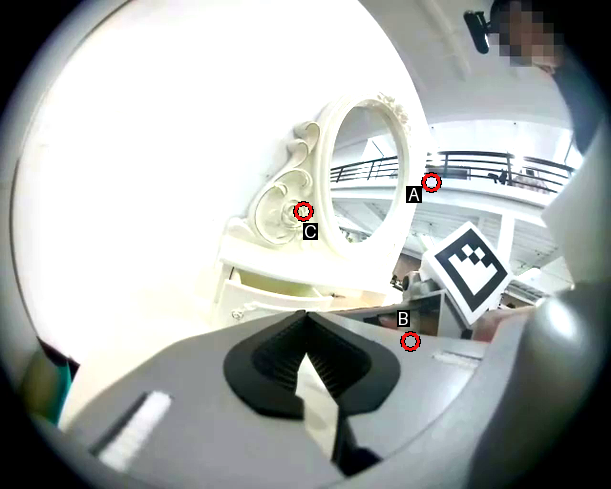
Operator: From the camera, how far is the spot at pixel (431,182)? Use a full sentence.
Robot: The estimated depth of the spot at pixel (431,182) from the camera is 2.366 metres.
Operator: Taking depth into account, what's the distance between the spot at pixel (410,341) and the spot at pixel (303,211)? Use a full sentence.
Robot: The straight-line distance between the spot at pixel (410,341) and the spot at pixel (303,211) is 0.307 metres.
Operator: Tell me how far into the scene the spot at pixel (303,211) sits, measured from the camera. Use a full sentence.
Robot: The spot at pixel (303,211) lies at roughly 0.330 metres from the camera.
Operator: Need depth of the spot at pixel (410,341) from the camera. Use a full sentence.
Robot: The spot at pixel (410,341) appears at a camera distance of 0.057 metres.
